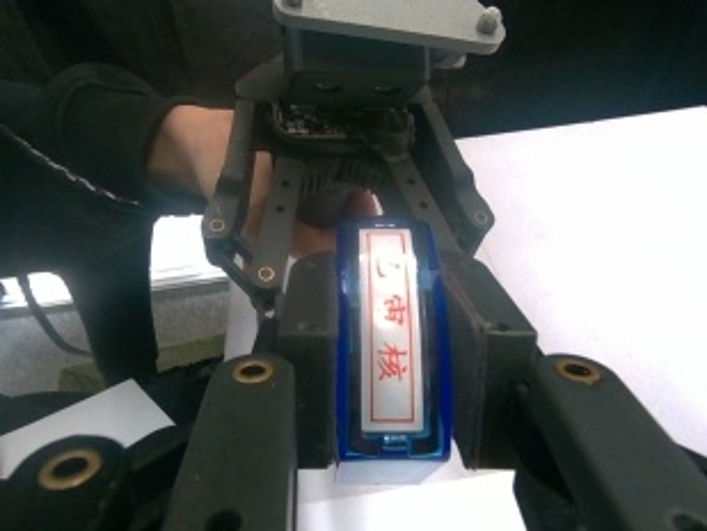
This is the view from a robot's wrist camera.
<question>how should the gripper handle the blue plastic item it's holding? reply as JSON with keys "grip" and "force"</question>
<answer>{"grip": "pads flat on the two opposite sides", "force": "light to moderate, enough to stop slipping without cracking the plastic"}</answer>
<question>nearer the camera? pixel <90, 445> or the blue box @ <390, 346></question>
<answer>pixel <90, 445></answer>
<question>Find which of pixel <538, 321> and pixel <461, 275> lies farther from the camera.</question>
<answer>pixel <538, 321></answer>
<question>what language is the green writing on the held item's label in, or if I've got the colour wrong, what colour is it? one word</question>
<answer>Red</answer>
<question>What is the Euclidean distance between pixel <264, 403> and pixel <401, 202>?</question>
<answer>about 11.6 cm</answer>
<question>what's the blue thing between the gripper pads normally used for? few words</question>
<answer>stamping marks on paper</answer>
